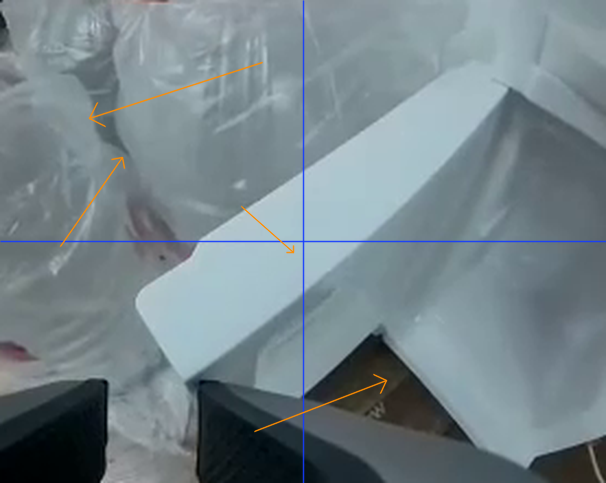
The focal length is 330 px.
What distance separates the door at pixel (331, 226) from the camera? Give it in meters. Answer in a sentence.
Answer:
It's about 0.123 meters away.
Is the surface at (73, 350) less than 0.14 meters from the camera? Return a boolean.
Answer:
False
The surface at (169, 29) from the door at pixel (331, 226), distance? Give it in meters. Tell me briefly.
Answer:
~0.141 meters
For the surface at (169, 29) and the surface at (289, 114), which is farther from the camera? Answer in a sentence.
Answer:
The surface at (289, 114) is deeper.
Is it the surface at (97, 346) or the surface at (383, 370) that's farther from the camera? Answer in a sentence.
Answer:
The surface at (383, 370), it's more distant.
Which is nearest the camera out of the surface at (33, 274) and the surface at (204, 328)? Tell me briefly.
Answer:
Closer: the surface at (204, 328)
